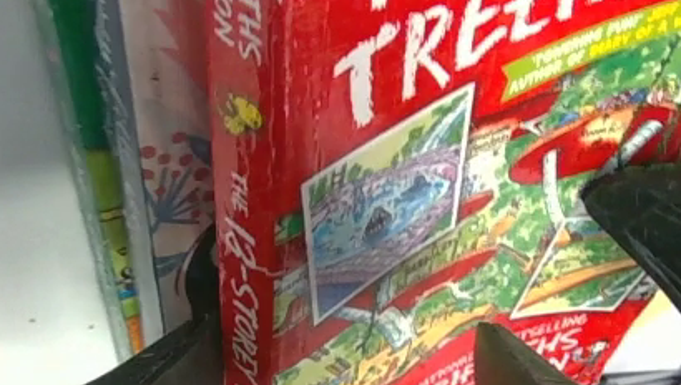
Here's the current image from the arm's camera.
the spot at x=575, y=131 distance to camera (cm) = 14.4
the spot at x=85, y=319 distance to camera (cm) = 20.3
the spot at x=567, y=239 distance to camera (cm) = 17.2
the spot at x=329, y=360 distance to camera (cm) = 14.5
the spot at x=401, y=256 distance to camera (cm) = 14.0
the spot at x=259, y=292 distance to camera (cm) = 12.3
